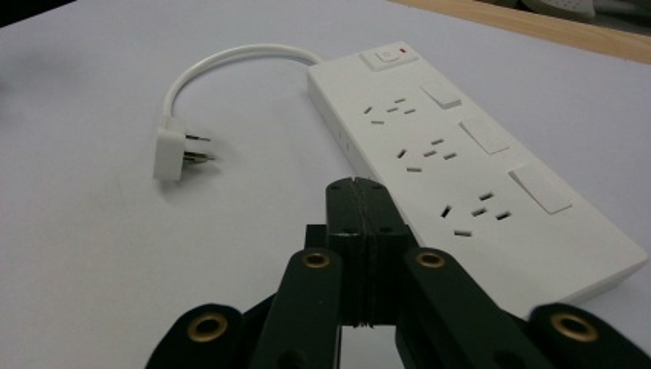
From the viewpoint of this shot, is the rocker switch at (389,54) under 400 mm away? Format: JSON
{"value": true}
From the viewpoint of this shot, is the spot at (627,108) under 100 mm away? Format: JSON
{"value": false}
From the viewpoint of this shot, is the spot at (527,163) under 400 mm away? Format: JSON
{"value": true}
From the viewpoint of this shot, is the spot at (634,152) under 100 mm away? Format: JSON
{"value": false}
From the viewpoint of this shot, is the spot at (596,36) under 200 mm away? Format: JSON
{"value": false}
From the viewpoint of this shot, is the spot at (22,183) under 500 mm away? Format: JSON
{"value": true}
